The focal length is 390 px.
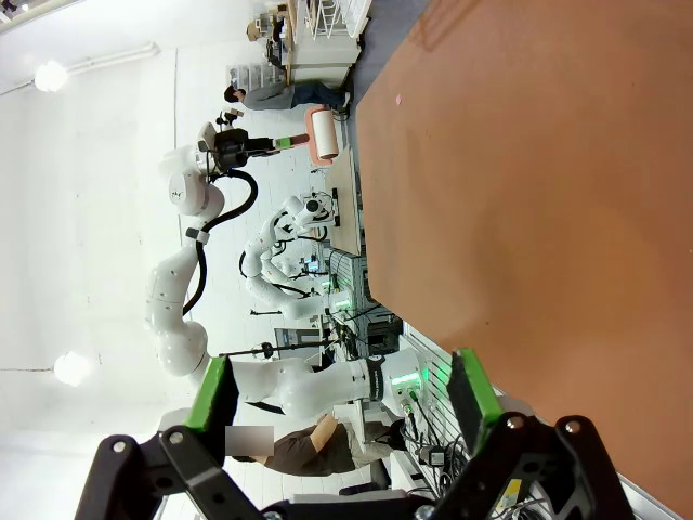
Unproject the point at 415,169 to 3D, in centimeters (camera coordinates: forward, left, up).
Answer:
(77.8, -13.9, 20.1)

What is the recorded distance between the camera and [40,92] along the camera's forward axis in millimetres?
3410

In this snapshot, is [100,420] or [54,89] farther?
[100,420]

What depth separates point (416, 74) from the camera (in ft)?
2.298

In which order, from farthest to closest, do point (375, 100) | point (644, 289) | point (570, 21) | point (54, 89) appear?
point (54, 89), point (375, 100), point (570, 21), point (644, 289)

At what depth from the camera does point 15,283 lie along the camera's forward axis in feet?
11.844

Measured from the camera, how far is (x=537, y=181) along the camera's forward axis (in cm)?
38.8

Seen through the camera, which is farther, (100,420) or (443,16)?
(100,420)

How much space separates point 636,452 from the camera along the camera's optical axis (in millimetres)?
249

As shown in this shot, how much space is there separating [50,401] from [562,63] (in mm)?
5803

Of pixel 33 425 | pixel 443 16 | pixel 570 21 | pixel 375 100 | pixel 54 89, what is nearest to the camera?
pixel 570 21

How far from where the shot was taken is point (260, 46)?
3.939 m

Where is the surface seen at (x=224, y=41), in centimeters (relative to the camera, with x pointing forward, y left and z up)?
(385.3, 141.4, 260.5)

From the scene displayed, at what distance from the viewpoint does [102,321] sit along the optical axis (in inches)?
156.04

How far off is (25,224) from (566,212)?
206.39 inches

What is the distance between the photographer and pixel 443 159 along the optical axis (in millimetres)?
636

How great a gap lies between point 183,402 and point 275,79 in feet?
12.948

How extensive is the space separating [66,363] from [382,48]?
499.6 cm

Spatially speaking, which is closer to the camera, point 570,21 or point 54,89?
point 570,21

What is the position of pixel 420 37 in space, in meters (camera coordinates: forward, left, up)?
(0.644, -0.139, 0.435)

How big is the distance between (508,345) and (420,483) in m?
0.846

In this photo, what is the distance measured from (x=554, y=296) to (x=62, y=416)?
5.698 m

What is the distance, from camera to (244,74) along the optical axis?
3943 mm
